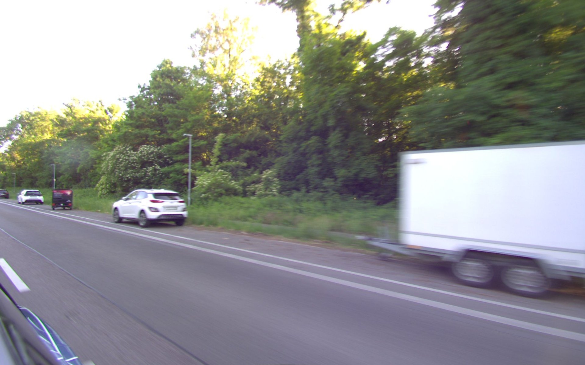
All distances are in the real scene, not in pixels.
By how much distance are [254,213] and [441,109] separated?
33.5 feet

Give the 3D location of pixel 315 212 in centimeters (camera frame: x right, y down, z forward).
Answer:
(134, 148, 1496)

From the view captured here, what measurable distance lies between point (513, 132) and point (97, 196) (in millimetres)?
40170

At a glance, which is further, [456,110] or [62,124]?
[62,124]

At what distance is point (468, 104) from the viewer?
30.2ft

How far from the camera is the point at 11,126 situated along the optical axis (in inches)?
3112

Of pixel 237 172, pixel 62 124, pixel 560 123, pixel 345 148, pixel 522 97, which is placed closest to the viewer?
pixel 522 97

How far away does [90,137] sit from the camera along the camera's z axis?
38.1 metres

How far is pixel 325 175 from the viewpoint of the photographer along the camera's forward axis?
20.2m

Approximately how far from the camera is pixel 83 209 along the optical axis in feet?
76.0

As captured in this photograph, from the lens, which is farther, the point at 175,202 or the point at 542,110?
the point at 175,202

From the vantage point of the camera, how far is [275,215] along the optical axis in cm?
1564

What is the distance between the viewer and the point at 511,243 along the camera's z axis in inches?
188

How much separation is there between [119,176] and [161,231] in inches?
722

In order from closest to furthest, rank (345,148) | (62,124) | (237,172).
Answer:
(345,148) < (237,172) < (62,124)

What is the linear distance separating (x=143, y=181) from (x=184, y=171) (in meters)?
5.60

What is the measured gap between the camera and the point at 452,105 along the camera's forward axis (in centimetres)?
943

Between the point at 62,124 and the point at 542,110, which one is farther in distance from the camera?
the point at 62,124

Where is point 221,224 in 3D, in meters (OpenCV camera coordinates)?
(-2.80, 1.79, 12.85)

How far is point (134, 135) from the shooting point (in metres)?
28.2

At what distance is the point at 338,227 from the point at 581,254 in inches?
353

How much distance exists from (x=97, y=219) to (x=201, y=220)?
6709 millimetres

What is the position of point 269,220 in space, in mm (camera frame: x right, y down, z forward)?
(-922, 1909, 15261)
